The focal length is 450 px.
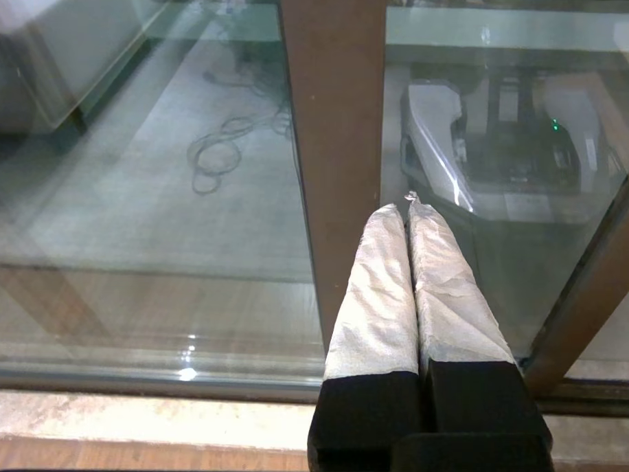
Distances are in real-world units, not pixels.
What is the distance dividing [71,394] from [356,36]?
3.664 ft

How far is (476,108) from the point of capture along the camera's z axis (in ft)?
1.442

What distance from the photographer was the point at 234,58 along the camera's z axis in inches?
17.29

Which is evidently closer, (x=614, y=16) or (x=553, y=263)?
(x=614, y=16)

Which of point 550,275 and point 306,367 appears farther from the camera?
point 306,367

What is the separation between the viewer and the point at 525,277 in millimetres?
669

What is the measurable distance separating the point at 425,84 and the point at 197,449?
0.921 m

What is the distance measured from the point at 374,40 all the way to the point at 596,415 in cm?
92.6

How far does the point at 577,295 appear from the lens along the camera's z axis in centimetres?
65.3

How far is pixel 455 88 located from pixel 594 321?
0.517 m

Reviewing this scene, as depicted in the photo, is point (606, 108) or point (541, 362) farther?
point (541, 362)

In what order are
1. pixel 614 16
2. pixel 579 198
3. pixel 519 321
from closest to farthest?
pixel 614 16 → pixel 579 198 → pixel 519 321

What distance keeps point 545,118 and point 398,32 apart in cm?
18.9

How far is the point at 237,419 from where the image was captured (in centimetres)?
102.7

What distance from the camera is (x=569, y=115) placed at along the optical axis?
0.441 meters

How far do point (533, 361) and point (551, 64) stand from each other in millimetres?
642

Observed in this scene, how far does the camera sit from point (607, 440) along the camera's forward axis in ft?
2.696

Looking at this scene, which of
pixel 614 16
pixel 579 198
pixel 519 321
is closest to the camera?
pixel 614 16

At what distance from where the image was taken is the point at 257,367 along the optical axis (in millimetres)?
1026

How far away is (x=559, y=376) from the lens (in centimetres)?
87.0

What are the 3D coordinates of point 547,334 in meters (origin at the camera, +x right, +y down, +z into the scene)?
(0.420, 0.178, 0.759)

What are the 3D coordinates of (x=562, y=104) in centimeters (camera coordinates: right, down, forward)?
(25.3, -13.5, 43.2)

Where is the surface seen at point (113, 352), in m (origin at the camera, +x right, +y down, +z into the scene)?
(-0.454, 0.265, 1.066)
